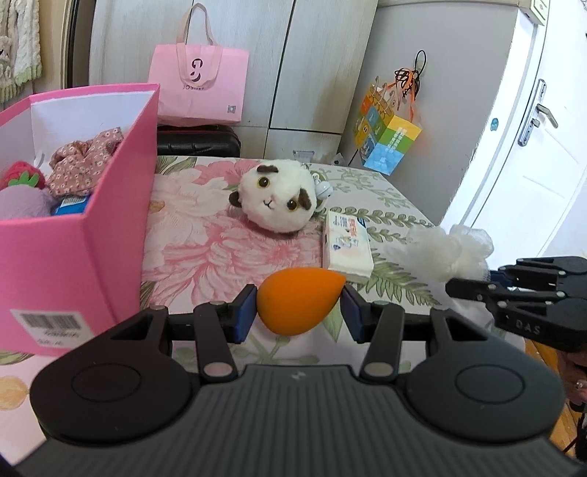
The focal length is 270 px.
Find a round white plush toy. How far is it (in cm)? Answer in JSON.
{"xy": [276, 194], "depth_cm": 23.1}
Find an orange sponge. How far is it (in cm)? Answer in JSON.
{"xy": [294, 298], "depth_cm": 13.7}
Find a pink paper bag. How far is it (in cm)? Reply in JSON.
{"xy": [202, 80], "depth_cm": 72.3}
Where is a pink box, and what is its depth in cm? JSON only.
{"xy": [74, 267], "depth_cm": 8.0}
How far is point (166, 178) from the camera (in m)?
0.308
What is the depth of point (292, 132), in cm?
108.8
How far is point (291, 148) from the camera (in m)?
1.133
